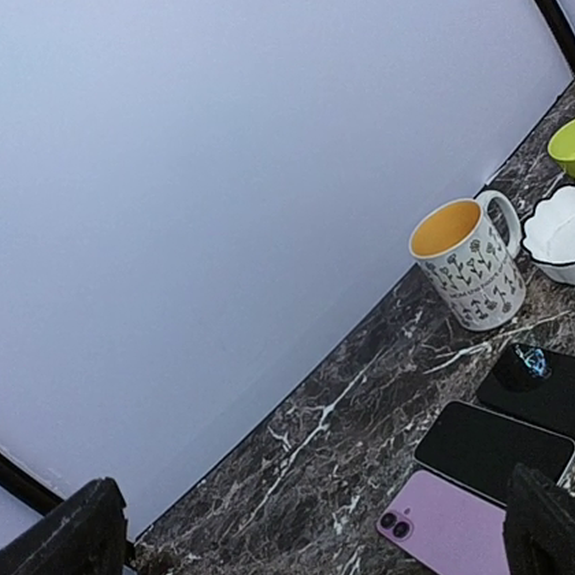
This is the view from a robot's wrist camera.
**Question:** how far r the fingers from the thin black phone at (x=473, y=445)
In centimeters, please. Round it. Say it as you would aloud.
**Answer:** thirty-three centimetres

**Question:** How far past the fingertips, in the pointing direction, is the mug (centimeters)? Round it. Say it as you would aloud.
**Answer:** thirty-two centimetres

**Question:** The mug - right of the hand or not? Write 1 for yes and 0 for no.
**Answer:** 1

